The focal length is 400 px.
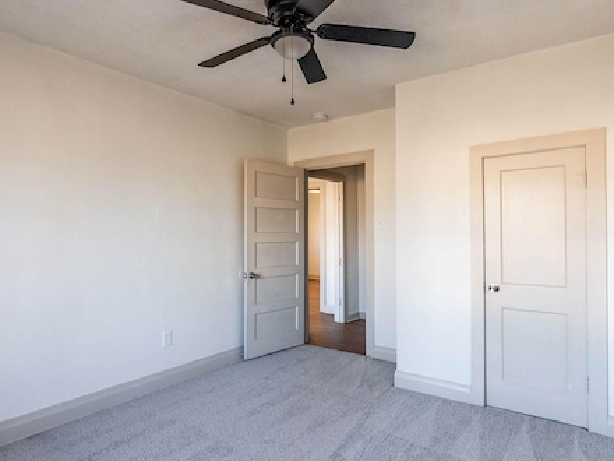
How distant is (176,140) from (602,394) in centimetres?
388

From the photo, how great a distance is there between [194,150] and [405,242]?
2195mm

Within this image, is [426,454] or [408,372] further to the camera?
[408,372]

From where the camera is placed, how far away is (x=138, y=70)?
10.8ft

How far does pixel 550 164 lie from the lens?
286cm

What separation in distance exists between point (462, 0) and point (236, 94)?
85.1 inches

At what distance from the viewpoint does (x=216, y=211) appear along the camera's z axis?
411 cm

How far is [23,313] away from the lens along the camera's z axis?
2.71m

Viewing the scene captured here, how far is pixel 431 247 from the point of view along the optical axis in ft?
11.0

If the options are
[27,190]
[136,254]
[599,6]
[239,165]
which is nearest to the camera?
[599,6]

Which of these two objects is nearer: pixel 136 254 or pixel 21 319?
pixel 21 319

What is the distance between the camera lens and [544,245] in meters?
2.87

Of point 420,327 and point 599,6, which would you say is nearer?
point 599,6

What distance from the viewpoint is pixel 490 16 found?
2.45m

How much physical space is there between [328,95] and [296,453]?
2999 millimetres

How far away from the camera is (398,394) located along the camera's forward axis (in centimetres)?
333

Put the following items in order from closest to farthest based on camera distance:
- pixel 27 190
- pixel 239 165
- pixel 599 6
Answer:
1. pixel 599 6
2. pixel 27 190
3. pixel 239 165

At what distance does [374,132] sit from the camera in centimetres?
433

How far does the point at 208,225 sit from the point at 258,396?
170 cm

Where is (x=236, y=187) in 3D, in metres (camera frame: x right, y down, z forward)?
(-0.76, -0.46, 4.32)

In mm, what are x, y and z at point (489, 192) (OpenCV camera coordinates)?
(1418, -297, 3096)

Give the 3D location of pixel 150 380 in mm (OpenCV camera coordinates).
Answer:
(-1344, 1287, 3416)

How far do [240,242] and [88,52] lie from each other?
219 centimetres
